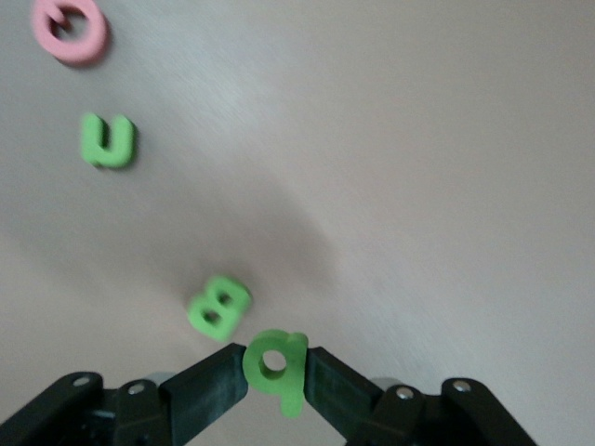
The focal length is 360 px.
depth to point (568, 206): 21.1 cm
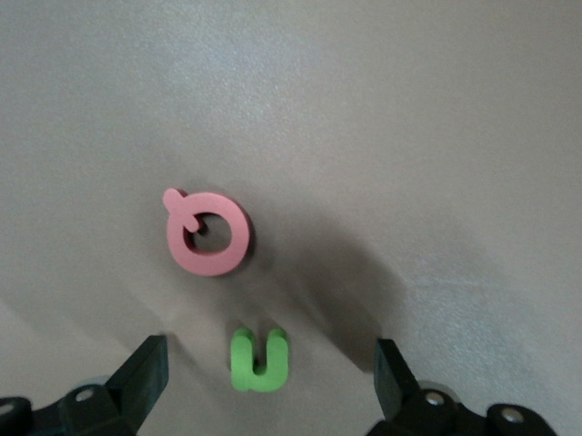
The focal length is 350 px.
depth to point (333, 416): 15.5 cm
